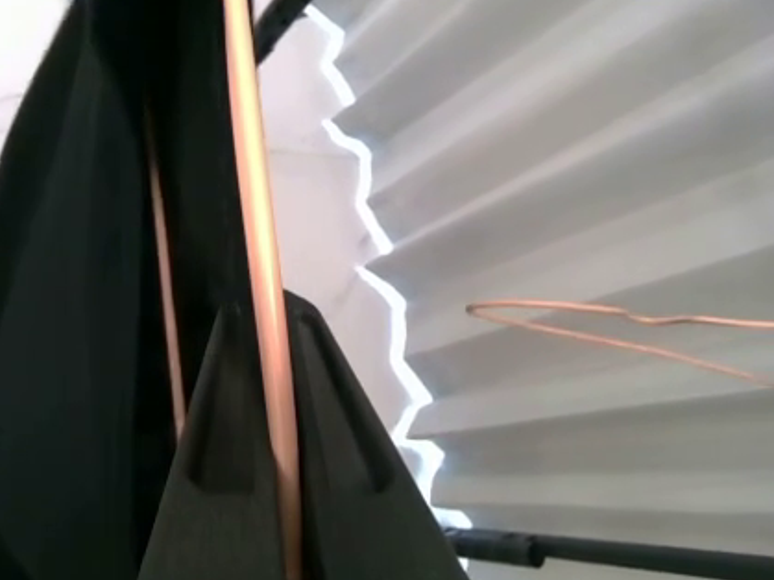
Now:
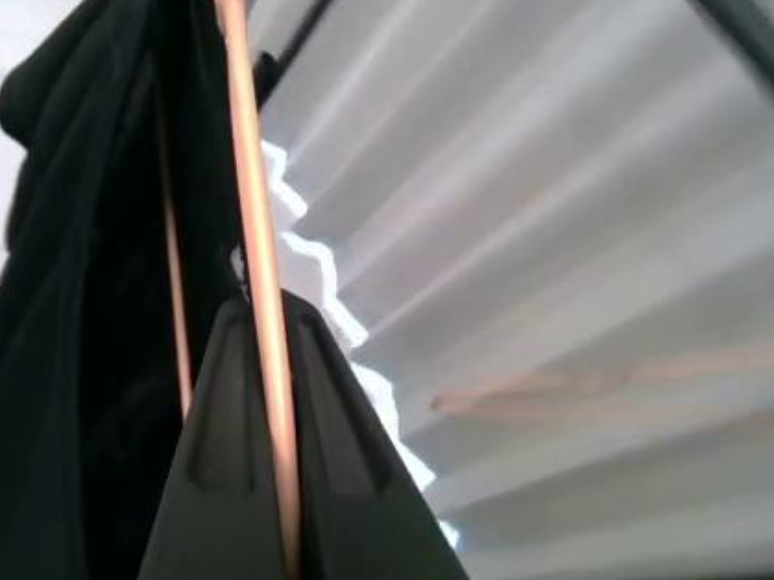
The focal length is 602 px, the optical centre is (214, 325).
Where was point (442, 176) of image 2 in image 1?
[514, 83]
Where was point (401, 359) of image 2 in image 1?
[427, 275]
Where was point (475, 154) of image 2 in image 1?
[557, 63]
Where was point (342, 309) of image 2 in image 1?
[371, 217]
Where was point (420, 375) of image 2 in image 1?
[443, 296]
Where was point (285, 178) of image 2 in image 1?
[338, 61]
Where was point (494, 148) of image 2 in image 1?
[580, 59]
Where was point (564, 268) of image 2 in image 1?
[623, 206]
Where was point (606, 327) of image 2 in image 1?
[652, 277]
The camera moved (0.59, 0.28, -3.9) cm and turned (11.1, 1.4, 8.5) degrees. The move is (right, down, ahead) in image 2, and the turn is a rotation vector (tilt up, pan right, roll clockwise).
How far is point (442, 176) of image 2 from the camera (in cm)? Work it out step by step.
Match in image 1: (514, 83)
Lens distortion: small
Corrected for the turn = (514, 83) rotated by (-11.1, -1.4, -8.5) degrees = (450, 175)
Parallax in x = 450 - 442 = 8 px, too small to triangulate
Depth by eye: about 132.0 cm
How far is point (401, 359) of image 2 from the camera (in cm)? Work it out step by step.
Match in image 1: (427, 275)
Lens distortion: small
Corrected for the turn = (427, 275) rotated by (-11.1, -1.4, -8.5) degrees = (409, 362)
Parallax in x = 409 - 401 = 8 px, too small to triangulate
Depth by eye: about 148.6 cm
